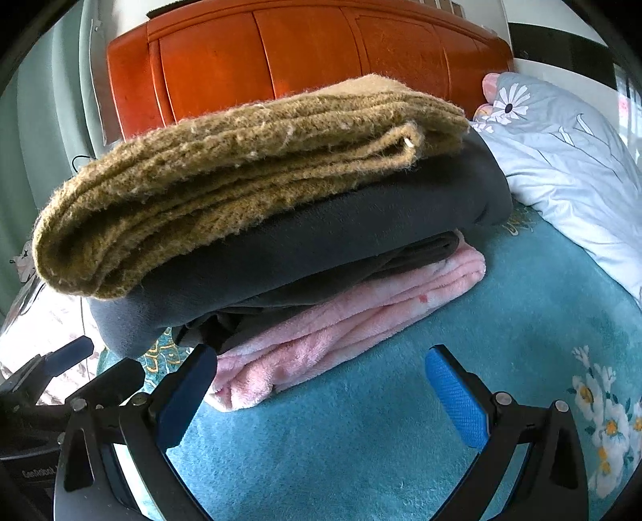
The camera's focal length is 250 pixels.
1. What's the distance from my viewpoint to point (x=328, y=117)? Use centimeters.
Looks like 8.5 centimeters.
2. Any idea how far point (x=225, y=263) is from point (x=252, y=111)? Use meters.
Somewhere around 0.072 meters.
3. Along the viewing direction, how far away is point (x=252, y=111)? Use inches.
About 3.1 inches.
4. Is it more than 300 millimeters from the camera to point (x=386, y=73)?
yes
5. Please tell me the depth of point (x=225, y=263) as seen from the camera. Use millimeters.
Approximately 116 millimeters.
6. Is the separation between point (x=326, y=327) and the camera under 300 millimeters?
yes
